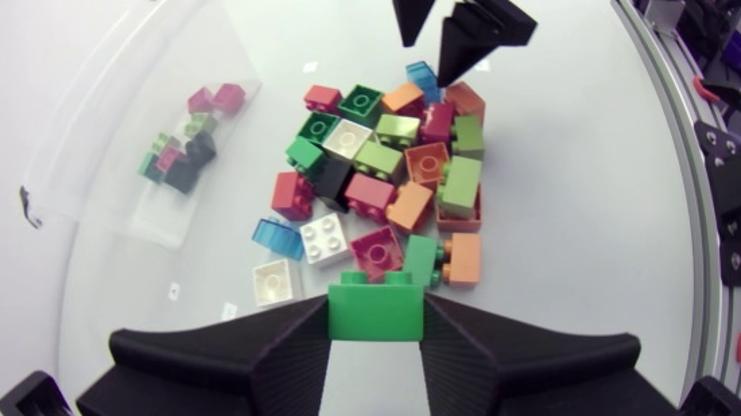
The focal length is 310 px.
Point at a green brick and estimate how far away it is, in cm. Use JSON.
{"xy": [376, 310], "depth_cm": 9.9}
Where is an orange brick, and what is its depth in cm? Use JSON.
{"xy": [408, 210], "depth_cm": 20.4}
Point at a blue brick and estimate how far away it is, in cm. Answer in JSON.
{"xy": [276, 236], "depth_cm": 22.1}
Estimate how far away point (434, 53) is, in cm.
29.1
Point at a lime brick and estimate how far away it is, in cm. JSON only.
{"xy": [379, 160], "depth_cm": 22.2}
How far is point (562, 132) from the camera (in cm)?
22.8
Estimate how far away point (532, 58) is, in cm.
26.2
